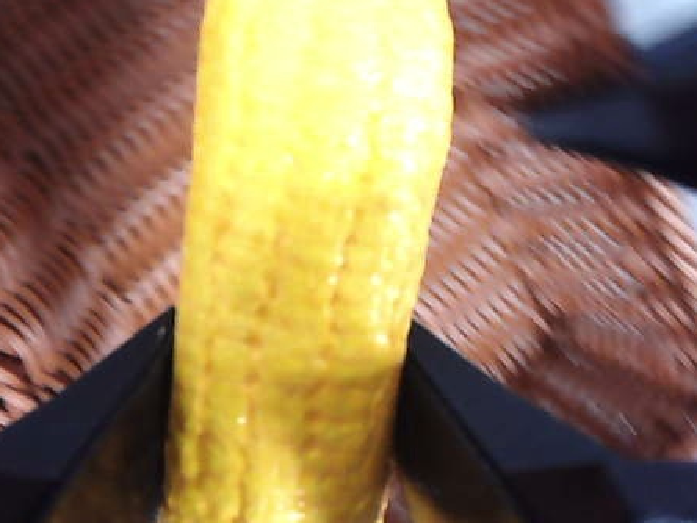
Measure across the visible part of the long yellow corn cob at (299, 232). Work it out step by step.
True span ~ 3.3 cm
Endpoints: (186, 223), (427, 243)
Span in the image = sqrt((427 - 186)**2 + (243 - 223)**2) = 242 px
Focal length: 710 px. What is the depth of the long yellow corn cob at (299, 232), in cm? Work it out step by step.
Distance from the camera = focal length * true span / span in the image = 710 * 3.3 / 242 = 9.7 cm
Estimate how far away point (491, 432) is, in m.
0.09
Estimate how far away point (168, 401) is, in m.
0.10
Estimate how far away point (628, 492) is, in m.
0.08
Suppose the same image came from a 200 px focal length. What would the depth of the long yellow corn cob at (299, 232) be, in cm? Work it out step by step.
Distance from the camera = focal length * true span / span in the image = 200 * 3.3 / 242 = 2.7 cm
